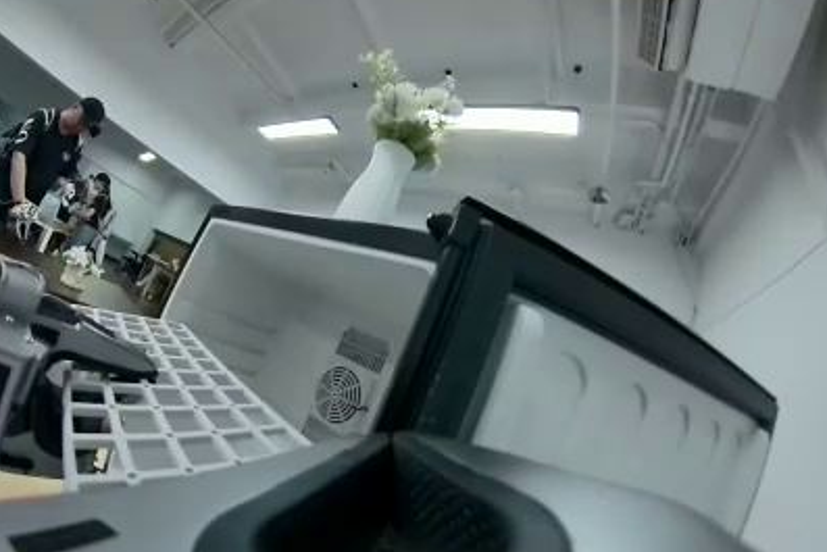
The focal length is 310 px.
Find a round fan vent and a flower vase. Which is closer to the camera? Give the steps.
Round fan vent: pixel (340, 390), depth ≈ 43.3 cm
Flower vase: pixel (373, 198), depth ≈ 50.1 cm
Comparison: 43.3 < 50.1
Closer to the camera: round fan vent
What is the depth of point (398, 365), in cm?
14.5
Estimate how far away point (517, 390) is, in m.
0.139
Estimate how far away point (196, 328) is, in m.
0.415
